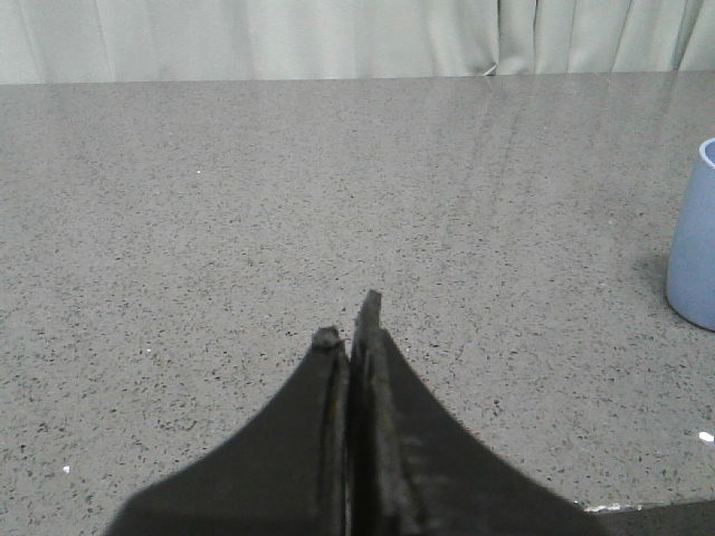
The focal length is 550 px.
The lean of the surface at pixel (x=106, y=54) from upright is 1 deg.
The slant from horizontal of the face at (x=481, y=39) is 79 deg.
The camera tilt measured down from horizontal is 36 deg.
